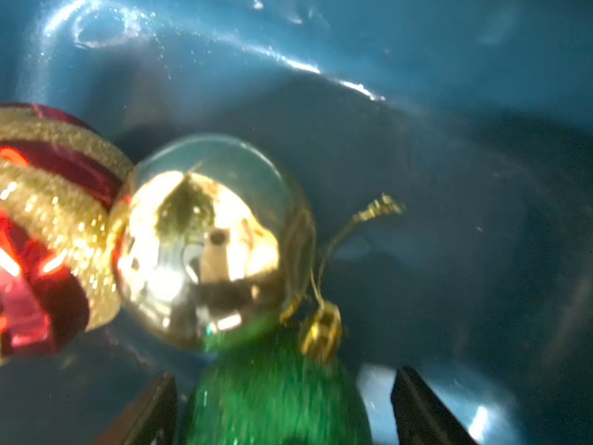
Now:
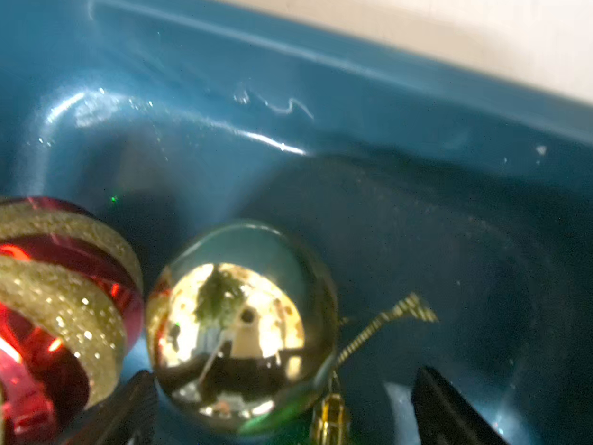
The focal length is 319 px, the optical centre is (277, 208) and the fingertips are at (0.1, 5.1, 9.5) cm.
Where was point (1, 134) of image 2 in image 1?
out of view
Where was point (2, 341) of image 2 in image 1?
out of view
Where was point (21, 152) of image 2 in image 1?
[23, 65]
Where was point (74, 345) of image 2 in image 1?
[72, 261]
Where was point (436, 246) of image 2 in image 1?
[458, 186]
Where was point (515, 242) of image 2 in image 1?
[552, 186]
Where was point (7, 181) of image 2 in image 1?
[9, 92]
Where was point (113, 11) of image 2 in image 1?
out of view
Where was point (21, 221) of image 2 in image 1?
[19, 125]
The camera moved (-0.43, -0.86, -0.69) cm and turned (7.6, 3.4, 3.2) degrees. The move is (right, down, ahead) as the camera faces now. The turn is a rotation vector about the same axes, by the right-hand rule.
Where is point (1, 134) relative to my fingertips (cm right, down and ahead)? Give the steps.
In image 1: out of view, so can't triangulate
Depth by eye ~ 12.9 cm
Right of the camera ~ -11.2 cm
Down from the camera ~ -2.8 cm
Offset = (right, down, depth) - fingertips = (-11.2, -2.8, 12.9) - (0.1, 5.1, 9.5) = (-11.3, -7.9, 3.4) cm
Between the fingers? no
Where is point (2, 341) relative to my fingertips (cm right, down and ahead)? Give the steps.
In image 1: out of view, so can't triangulate
Depth by eye ~ 7.8 cm
Right of the camera ~ -6.7 cm
Down from the camera ~ 3.0 cm
Offset = (right, down, depth) - fingertips = (-6.7, 3.0, 7.8) - (0.1, 5.1, 9.5) = (-6.8, -2.1, -1.7) cm
Between the fingers? no
